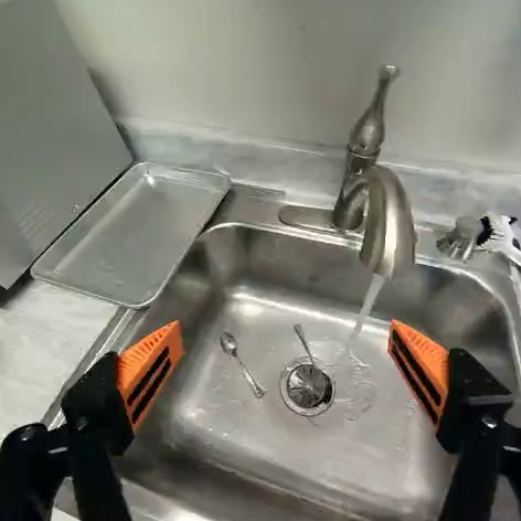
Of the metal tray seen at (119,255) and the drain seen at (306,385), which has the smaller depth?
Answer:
Looking at the metal tray seen at (119,255) and the drain seen at (306,385), the camera sits closer to the metal tray.
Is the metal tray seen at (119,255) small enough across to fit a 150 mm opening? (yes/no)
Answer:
no
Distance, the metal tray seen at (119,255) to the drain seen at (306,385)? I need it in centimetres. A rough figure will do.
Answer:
Taking depth into account, the metal tray seen at (119,255) and the drain seen at (306,385) are 44 cm apart.
